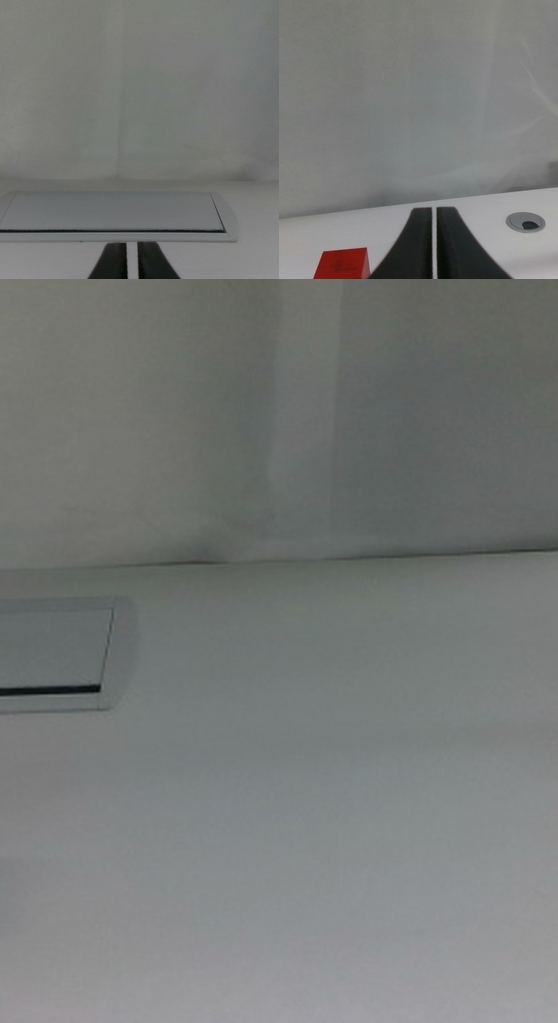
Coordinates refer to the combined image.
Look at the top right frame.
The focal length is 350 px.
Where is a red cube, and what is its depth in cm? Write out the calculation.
Pixel: (342, 264)
Edge pixels: (319, 262), (368, 262)
Apparent size = 368 - 319 = 49 px
Physical size ≈ 5.3 cm
Distance = focal length × physical size / apparent size = 350 × 5.3 / 49 = 37.9 cm
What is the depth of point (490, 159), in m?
0.66
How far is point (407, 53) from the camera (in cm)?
55.8
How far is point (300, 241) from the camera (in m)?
0.53
